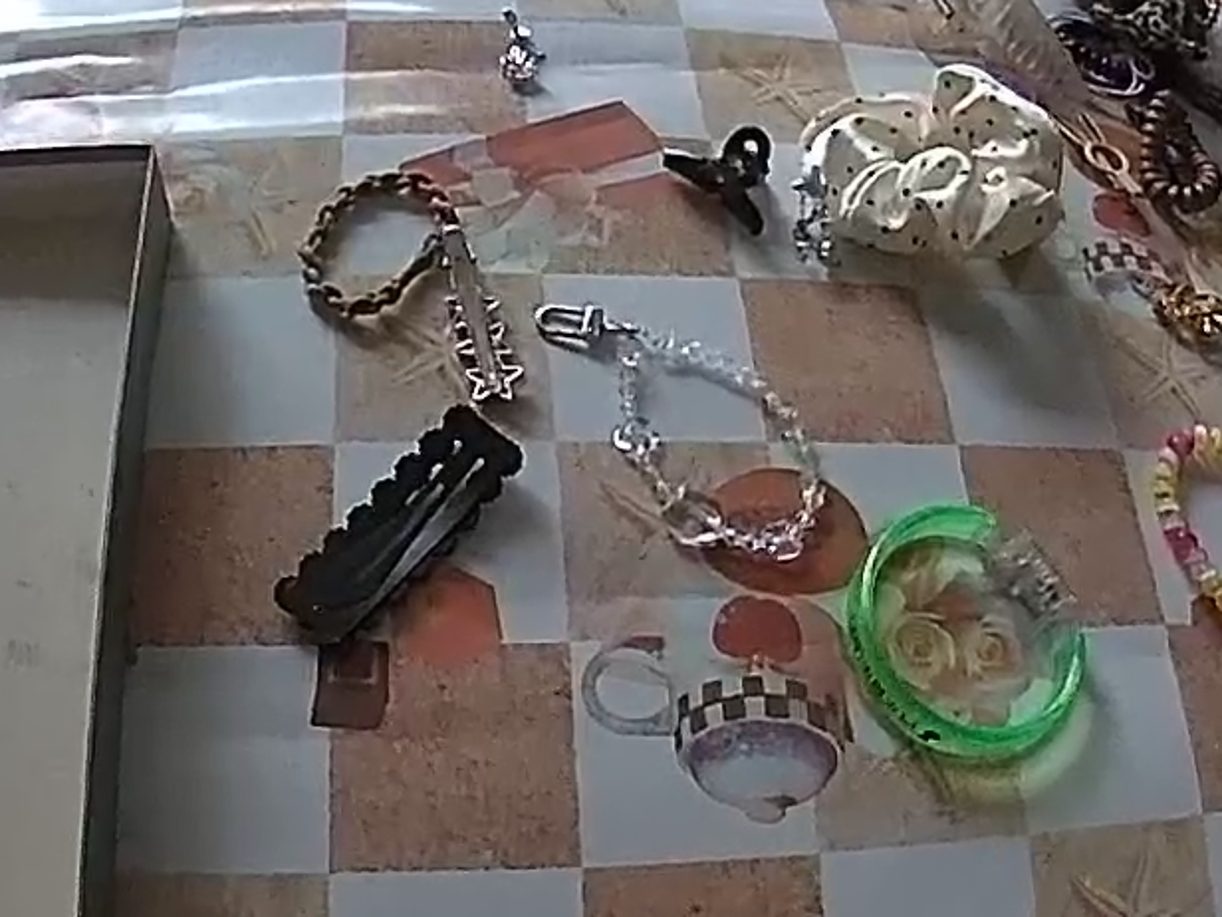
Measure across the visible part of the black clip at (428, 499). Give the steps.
Physical size ≈ 8.1 cm
Opposite edges: (300, 627), (498, 430)
Size in pixels = √((498 − 300)² + (627 − 430)²) = 279 px
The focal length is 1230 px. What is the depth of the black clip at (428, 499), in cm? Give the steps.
Depth = focal length × physical size ÷ size in pixels = 1230 × 8.1 ÷ 279 = 35.7 cm
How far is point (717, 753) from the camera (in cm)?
33.0
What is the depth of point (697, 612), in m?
0.35
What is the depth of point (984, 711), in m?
0.34
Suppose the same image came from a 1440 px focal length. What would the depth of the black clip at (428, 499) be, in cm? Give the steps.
Depth = focal length × physical size ÷ size in pixels = 1440 × 8.1 ÷ 279 = 41.8 cm
